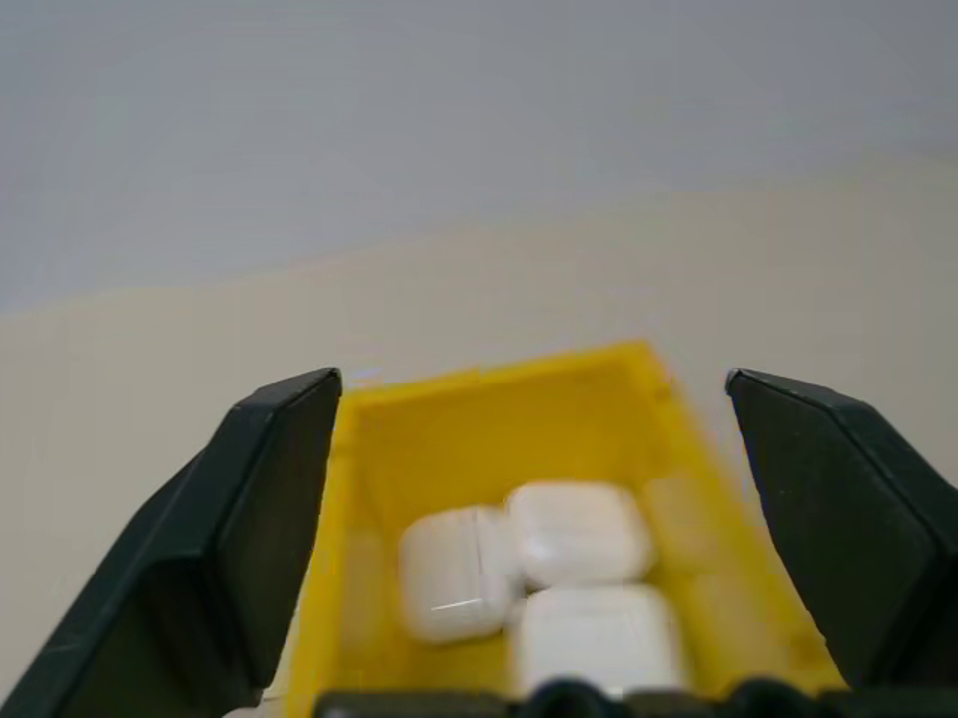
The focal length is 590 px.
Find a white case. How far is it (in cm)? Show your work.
Location: (580, 531)
Edges: (514, 536), (644, 527)
Size in pixels = √((644 − 514)² + (536 − 527)²) = 130 px
Physical size ≈ 4.6 cm
Distance = focal length × physical size / size in pixels = 590 × 4.6 / 130 = 20.9 cm
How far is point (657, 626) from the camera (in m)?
0.18
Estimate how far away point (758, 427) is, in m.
0.09
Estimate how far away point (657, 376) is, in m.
0.20
